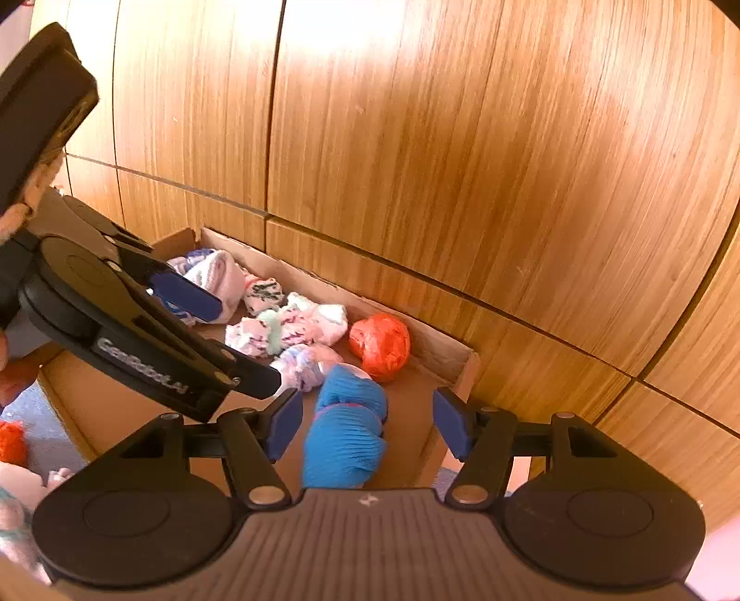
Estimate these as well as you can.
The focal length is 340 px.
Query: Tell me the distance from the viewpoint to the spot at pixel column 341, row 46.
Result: It's about 7.0 inches away.
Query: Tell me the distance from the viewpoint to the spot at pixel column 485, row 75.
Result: It's about 6.0 inches away.
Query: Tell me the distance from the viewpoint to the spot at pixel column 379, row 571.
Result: It's about 1.5 inches away.
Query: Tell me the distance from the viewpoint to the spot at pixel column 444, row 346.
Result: It's about 10.2 inches away.
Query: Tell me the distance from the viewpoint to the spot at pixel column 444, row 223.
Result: It's about 8.5 inches away.
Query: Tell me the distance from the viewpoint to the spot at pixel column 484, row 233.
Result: It's about 8.1 inches away.
